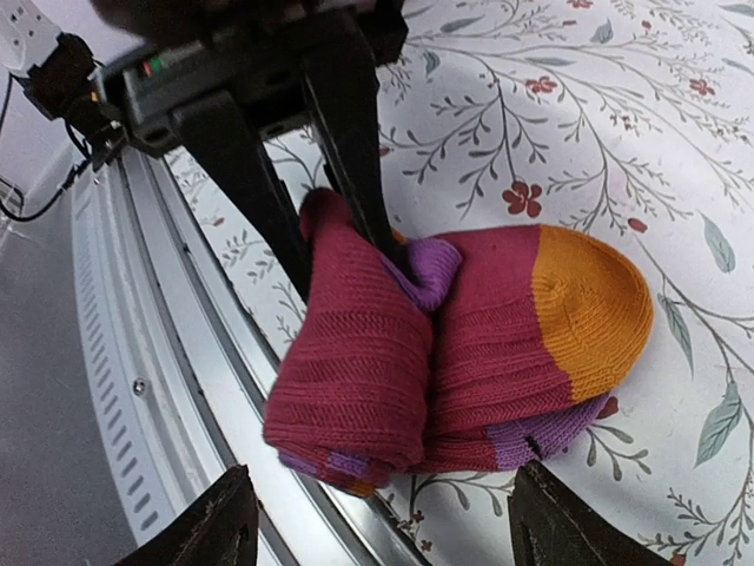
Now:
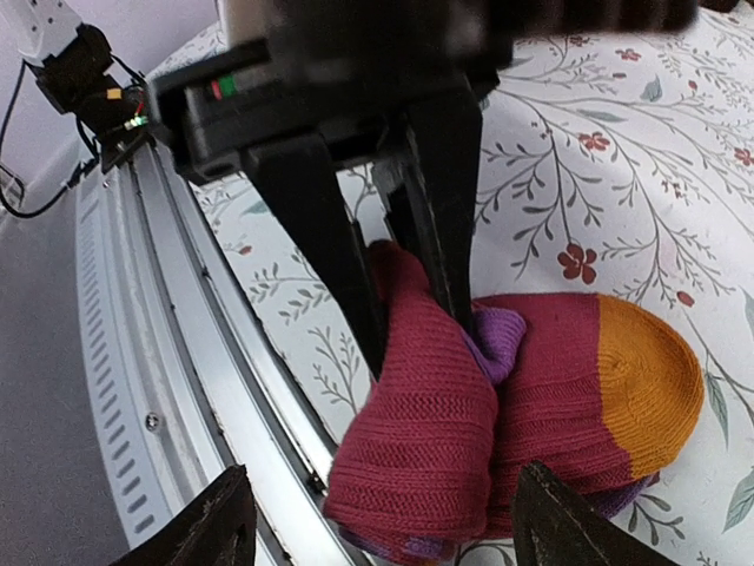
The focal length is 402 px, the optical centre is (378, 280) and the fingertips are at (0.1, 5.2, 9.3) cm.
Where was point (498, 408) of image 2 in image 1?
[432, 334]
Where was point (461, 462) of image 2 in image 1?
[377, 376]
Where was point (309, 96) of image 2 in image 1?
[216, 60]
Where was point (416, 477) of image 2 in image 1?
[332, 390]
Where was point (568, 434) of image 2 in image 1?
[504, 357]
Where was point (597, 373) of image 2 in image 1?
[531, 294]
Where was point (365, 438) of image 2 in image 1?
[292, 358]
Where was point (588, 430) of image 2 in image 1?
[526, 354]
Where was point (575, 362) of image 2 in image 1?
[510, 287]
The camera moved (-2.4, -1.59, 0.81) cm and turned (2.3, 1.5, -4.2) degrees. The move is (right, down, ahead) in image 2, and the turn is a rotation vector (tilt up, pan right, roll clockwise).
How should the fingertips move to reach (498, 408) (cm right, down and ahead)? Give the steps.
Match in image 1: (432, 334)
Lens distortion: too large to triangulate
Estimated depth ≈ 11.6 cm
Right of the camera ≈ 3.7 cm
Down from the camera ≈ 4.0 cm
From the fingertips = (right, down, depth) − fingertips = (3.7, 4.0, 11.6) − (0.1, 5.2, 9.3) = (3.6, -1.2, 2.3) cm
Between the fingers? no
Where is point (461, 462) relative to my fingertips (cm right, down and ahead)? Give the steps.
Match in image 1: (377, 376)
Lens distortion: significant, but it mostly cancels in the depth
With the camera's turn undone = (377, 376) rotated by (-2.3, -1.5, 4.2) degrees = (359, 393)
Disparity in x = 359 − 461 = -102 px
Pixels from centre = 359 − 378 = -19 px
Depth = (focal length × move right − pixels from centre × move ahead) ÷ disparity = (402 × (-2.4) − (-19) × 0.81) ÷ (-102) = (-964.8 − (-15.39)) ÷ (-102) = -949.41 ÷ (-102) = 9.3 cm
Right of the camera ≈ 2.1 cm
Down from the camera ≈ 4.6 cm
From the fingertips = (right, down, depth) − fingertips = (2.1, 4.6, 9.3) − (0.1, 5.2, 9.3) = (2.0, -0.6, 0.0) cm
Between the fingers? yes
